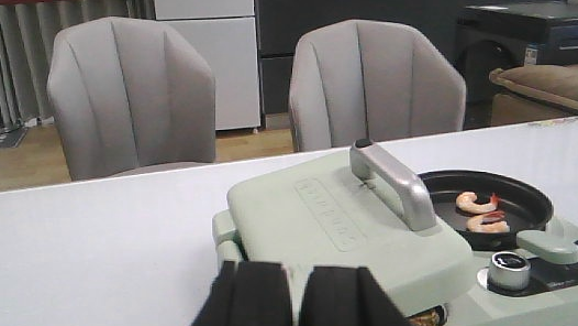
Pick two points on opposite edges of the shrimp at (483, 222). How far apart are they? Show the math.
Actual size ≈ 4.3 cm
Edges: (466, 224), (504, 221)
Size in the image = √((504 − 466)² + (224 − 221)²) = 38 px
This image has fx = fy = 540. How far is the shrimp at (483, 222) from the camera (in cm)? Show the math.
Depth = focal length × actual size ÷ size in the image = 540 × 4.3 ÷ 38 = 61.1 cm
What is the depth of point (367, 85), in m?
1.49
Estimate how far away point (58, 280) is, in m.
0.61
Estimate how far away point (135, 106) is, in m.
1.71
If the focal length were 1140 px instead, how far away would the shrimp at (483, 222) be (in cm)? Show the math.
Depth = focal length × actual size ÷ size in the image = 1140 × 4.3 ÷ 38 = 129.0 cm
